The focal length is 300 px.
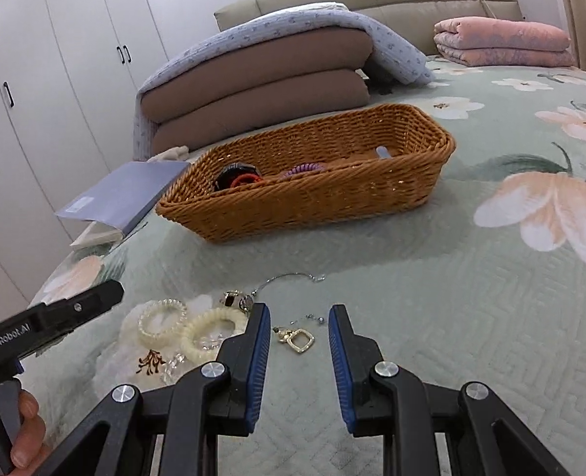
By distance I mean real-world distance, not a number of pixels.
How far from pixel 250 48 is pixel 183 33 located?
1589 mm

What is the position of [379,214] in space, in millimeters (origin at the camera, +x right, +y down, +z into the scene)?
(79, -22, 268)

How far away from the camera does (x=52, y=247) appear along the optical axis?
3.144 ft

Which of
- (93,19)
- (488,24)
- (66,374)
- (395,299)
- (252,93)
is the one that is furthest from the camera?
(93,19)

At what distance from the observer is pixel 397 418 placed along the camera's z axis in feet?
0.197

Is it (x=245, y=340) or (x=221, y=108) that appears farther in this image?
(x=221, y=108)

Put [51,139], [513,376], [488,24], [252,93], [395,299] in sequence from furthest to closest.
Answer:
1. [51,139]
2. [488,24]
3. [252,93]
4. [395,299]
5. [513,376]

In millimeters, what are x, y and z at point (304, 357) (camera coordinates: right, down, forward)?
(7, 73, 173)

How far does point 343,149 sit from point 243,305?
0.251 metres

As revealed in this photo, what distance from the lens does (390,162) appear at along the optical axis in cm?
21.2

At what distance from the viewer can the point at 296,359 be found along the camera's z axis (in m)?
0.174

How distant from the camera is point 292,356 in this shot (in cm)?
17.7

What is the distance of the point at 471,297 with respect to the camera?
0.543 ft

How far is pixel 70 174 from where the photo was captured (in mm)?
1072

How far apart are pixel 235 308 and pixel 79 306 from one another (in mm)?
116

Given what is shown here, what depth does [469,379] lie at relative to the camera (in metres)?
0.125

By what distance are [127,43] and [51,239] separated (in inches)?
51.26

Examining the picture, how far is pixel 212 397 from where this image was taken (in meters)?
0.069

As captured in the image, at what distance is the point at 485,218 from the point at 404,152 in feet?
0.491

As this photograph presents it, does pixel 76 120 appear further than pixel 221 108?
Yes

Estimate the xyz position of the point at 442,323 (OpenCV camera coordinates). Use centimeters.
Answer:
(8.9, 5.2, 16.0)

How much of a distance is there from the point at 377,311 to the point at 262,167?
0.281 meters
